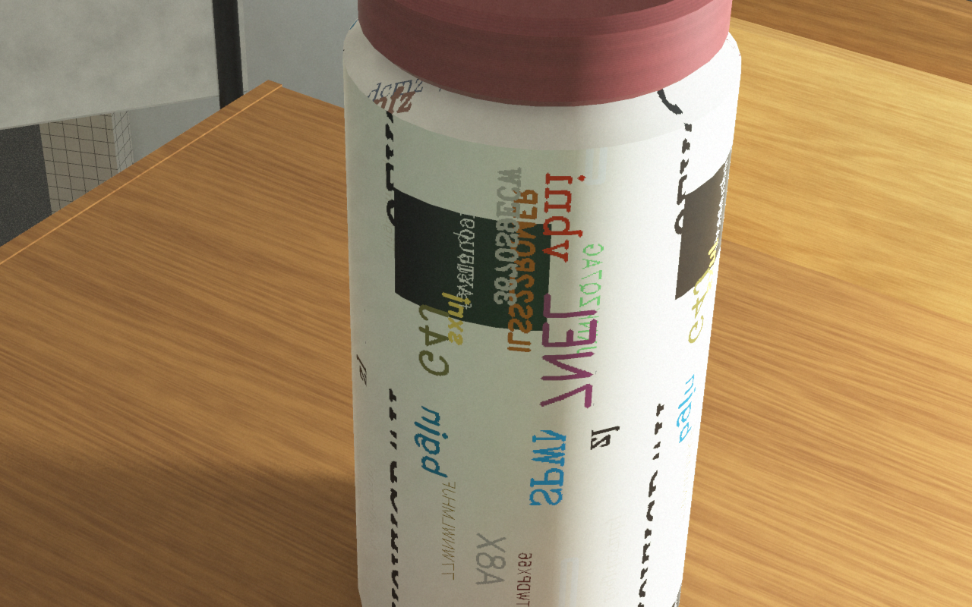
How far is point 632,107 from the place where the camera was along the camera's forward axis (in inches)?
10.94

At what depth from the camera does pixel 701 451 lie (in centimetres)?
41.6

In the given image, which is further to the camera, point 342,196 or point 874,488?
point 342,196

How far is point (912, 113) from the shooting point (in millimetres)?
647

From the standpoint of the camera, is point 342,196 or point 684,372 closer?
point 684,372

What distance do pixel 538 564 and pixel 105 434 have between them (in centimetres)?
13.6

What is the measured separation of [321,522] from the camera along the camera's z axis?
393 mm

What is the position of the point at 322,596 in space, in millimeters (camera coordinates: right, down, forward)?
(-34, 62, 375)

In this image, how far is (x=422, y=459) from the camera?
1.044 feet

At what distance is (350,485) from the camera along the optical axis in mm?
404

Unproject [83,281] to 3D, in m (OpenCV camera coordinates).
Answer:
(-0.105, -0.006, 0.468)

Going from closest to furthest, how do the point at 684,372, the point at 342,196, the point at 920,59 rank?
the point at 684,372
the point at 342,196
the point at 920,59

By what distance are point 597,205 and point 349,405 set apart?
6.28 inches

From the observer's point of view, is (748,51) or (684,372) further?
(748,51)

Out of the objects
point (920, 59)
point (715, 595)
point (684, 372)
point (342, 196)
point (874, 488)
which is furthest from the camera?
point (920, 59)

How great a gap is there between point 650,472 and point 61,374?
6.88 inches

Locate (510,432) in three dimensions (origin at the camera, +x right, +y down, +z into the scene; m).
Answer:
(0.004, 0.022, 0.307)

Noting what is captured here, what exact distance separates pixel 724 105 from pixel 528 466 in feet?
0.234

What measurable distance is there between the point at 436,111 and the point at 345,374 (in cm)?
16.7

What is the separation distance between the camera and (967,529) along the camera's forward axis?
39.6 centimetres

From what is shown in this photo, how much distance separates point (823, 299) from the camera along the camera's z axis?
0.468 m

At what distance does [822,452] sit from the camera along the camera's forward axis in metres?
0.417

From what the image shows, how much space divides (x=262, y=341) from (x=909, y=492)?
162mm
